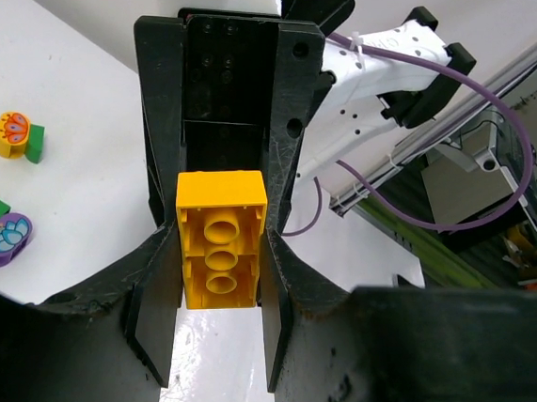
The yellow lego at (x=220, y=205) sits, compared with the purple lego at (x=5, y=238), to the right in the photo.
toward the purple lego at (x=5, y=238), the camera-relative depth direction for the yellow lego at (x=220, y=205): farther
